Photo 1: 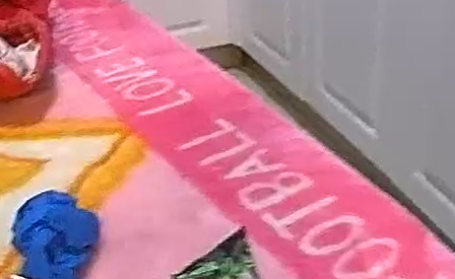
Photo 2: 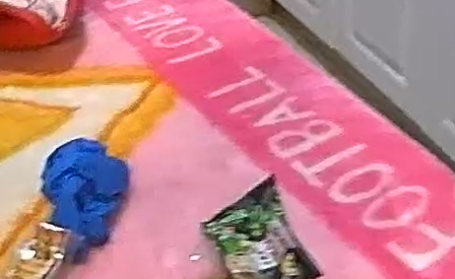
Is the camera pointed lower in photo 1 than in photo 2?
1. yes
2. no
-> 2. no
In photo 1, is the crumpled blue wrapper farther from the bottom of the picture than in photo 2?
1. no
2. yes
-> 1. no
